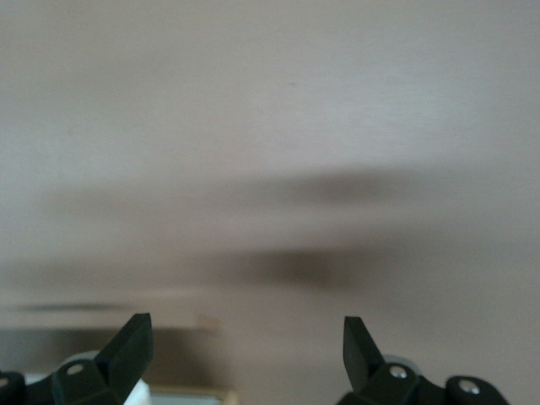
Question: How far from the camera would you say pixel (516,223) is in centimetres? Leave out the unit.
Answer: 27

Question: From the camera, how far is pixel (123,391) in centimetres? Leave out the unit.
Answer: 12

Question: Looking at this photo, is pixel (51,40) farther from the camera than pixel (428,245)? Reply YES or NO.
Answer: YES

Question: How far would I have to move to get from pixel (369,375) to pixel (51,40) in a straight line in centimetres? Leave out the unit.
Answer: 42

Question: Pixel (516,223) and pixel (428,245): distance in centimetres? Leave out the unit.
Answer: 7

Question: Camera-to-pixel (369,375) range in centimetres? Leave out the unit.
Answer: 11

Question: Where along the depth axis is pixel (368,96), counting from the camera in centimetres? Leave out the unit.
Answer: 28

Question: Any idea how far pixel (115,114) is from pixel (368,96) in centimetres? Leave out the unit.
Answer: 25

